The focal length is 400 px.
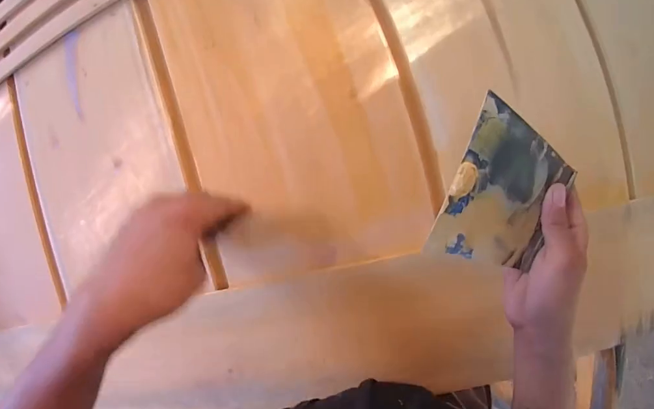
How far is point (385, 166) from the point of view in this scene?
1.129 ft

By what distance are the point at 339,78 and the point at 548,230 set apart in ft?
0.683

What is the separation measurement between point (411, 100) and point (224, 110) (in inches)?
6.64

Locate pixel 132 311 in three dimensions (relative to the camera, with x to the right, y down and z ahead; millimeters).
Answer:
(-116, 64, 215)

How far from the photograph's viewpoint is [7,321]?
411mm

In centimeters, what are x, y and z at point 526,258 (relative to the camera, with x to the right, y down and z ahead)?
(15.9, 3.5, 28.5)

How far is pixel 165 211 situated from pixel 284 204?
129 mm

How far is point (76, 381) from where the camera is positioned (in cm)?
19.4

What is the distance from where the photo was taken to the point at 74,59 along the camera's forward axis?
1.221ft

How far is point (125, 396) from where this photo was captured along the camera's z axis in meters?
0.381

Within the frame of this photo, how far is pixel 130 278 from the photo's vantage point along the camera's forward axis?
21.3 centimetres

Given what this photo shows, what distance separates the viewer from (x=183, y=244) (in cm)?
23.8

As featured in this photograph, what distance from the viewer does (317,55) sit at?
0.342m

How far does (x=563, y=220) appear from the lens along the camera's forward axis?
0.257 meters

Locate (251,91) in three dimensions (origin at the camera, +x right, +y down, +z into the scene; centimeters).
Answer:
(-6.4, -10.4, 35.3)
